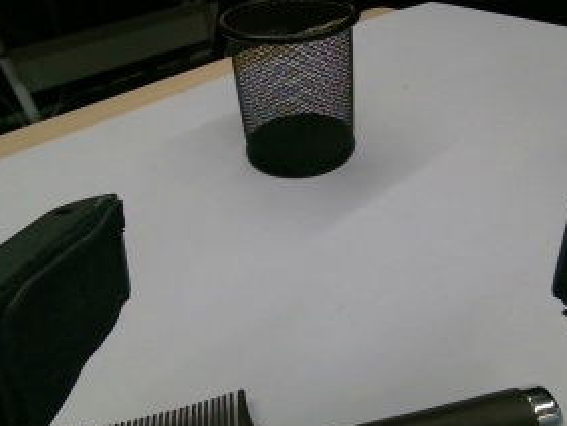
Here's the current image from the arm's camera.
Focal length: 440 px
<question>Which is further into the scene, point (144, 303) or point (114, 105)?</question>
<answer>Point (114, 105)</answer>
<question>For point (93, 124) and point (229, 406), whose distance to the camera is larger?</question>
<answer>Point (93, 124)</answer>
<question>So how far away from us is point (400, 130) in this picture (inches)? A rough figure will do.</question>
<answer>Approximately 14 in</answer>
